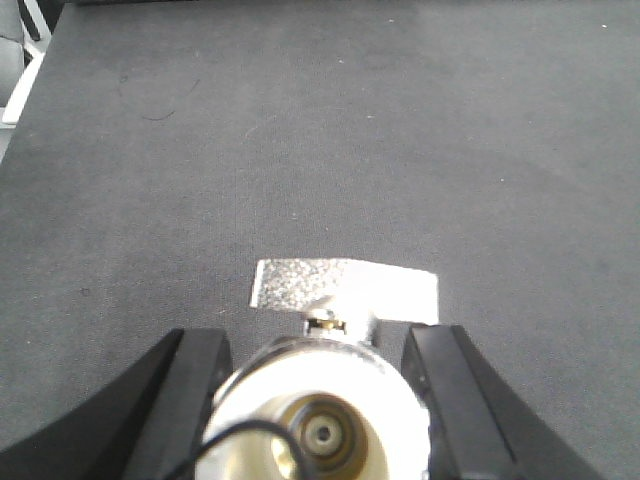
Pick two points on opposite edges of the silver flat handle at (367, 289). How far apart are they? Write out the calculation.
True size: about 5.0 cm
Edges: (254, 278), (437, 296)
Apparent size = sqrt((437 - 254)^2 + (296 - 278)^2) = 184 px
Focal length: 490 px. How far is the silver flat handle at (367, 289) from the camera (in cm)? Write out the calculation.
Depth = focal length * true size / apparent size = 490 * 5.0 / 184 = 13.3 cm
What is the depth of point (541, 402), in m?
0.404
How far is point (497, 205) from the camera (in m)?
0.533
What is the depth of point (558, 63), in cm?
69.0
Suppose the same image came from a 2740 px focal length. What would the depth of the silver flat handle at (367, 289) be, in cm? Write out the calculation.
Depth = focal length * true size / apparent size = 2740 * 5.0 / 184 = 74.5 cm
